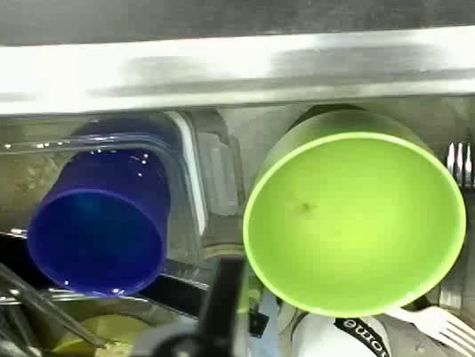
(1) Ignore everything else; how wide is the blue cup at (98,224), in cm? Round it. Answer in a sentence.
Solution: The estimated width of the blue cup at (98,224) is 8 centimetres.
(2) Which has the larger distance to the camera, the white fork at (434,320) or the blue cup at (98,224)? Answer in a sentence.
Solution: Comparing the blue cup at (98,224) and the white fork at (434,320), the more distant object is the white fork.
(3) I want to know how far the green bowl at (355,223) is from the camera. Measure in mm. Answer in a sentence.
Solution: The range from the camera to the green bowl at (355,223) is 479 millimetres.
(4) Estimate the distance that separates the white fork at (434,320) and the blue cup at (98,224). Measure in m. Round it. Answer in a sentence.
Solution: The straight-line distance between the white fork at (434,320) and the blue cup at (98,224) is 0.29 metres.
